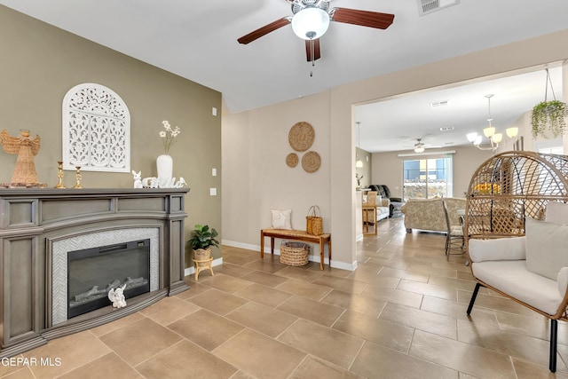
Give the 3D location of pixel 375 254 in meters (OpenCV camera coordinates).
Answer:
(1.63, 1.15, 4.42)

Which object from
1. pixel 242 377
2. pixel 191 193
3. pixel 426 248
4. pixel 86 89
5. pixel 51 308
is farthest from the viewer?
pixel 426 248

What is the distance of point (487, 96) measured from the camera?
4.39 meters

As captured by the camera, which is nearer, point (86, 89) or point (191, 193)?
point (86, 89)

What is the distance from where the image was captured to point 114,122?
8.96 feet

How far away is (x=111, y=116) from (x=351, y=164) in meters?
3.06

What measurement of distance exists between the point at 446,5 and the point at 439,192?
986cm

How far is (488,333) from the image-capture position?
2012mm

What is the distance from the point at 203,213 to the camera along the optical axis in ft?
12.2

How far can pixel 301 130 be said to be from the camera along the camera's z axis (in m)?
4.12

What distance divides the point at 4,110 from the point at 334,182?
11.8 ft

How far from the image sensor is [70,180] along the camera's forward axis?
8.04ft

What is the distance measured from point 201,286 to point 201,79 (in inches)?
109

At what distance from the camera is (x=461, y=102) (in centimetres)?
471

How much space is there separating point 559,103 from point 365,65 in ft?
6.85

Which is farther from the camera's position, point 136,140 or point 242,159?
point 242,159

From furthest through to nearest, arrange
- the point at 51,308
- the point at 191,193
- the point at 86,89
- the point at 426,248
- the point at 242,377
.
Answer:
the point at 426,248 > the point at 191,193 > the point at 86,89 > the point at 51,308 > the point at 242,377

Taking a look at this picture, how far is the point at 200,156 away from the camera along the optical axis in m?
3.67

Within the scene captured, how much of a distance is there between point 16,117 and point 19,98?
167 millimetres

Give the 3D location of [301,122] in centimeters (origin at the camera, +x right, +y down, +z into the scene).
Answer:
(29, -110, 413)

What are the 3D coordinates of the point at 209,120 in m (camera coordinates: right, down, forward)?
(-1.15, -1.06, 3.81)

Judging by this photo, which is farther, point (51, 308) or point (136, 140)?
point (136, 140)

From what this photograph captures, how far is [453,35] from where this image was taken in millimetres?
2438
